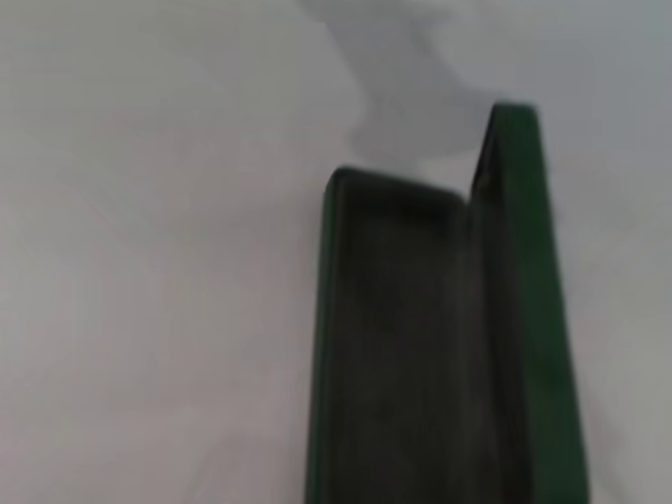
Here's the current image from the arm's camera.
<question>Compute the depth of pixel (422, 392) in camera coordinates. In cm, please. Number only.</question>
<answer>31.8</answer>
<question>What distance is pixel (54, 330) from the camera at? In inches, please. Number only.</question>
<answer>11.6</answer>
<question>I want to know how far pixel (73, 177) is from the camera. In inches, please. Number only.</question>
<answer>12.7</answer>
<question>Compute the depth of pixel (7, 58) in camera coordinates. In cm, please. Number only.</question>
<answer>34.0</answer>
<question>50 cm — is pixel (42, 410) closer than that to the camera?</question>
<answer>Yes.</answer>
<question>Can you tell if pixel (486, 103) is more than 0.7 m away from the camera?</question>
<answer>No.</answer>
